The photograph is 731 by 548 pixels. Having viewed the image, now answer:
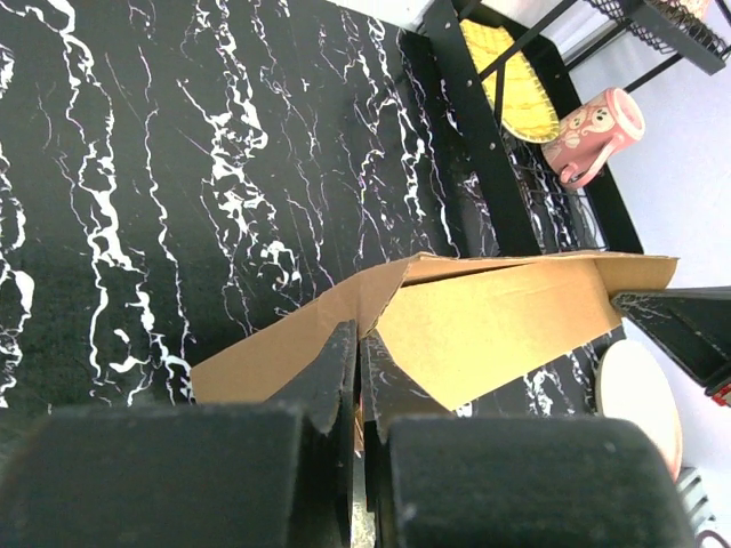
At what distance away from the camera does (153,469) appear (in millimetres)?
32

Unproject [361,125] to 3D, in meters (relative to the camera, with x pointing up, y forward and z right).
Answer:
(0.173, 0.501, -0.006)

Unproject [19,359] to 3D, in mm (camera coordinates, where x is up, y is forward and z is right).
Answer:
(-50, 270, -213)

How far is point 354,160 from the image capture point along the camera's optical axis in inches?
18.86

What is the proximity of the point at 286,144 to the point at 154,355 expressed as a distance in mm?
232

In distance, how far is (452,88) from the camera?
1.951 ft

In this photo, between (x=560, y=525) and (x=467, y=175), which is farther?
(x=467, y=175)

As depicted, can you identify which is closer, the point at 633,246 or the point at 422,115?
the point at 422,115

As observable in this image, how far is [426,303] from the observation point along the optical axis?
0.660ft

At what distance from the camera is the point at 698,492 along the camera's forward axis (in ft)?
2.241

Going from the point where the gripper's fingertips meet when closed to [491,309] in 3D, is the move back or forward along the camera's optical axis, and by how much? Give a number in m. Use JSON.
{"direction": "forward", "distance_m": 0.078}

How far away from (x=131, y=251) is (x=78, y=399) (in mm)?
107

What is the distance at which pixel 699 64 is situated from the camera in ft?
1.776

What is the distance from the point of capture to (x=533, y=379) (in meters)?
0.545

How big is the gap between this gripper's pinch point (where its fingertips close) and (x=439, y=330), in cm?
6.3

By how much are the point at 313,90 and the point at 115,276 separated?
0.932 ft

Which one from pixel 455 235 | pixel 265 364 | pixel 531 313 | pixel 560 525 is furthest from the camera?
pixel 455 235

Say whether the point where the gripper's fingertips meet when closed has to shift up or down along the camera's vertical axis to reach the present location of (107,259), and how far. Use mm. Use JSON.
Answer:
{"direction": "up", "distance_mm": 32}

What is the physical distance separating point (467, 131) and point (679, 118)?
362 mm

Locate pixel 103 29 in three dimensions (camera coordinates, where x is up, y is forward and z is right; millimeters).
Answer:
(205, 362, -217)

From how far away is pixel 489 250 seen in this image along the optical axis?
22.34 inches

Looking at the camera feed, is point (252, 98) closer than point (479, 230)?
Yes

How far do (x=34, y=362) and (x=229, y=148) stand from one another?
224mm

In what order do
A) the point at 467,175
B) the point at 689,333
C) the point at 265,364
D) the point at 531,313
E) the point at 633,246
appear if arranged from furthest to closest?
the point at 633,246
the point at 467,175
the point at 689,333
the point at 531,313
the point at 265,364

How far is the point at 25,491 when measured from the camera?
0.031 m

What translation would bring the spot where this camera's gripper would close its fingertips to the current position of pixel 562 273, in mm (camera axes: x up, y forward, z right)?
(22, 138, 129)

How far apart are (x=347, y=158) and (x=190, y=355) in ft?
0.856
